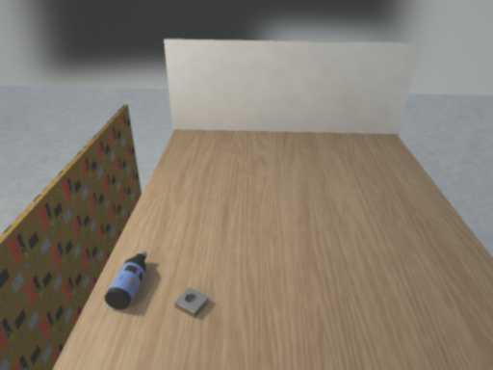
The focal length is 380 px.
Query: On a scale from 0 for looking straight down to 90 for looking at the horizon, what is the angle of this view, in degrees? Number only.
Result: 59
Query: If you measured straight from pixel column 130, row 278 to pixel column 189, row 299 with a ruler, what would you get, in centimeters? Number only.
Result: 16.0
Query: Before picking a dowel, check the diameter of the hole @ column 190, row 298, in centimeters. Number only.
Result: 3.0
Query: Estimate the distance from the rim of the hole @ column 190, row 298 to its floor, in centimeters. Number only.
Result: 1.3
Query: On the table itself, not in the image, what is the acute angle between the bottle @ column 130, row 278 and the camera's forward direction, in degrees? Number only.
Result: 7
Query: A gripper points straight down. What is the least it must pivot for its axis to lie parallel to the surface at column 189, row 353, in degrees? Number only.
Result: 90
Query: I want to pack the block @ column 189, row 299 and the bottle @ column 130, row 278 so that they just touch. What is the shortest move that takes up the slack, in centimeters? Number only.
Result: 10.8
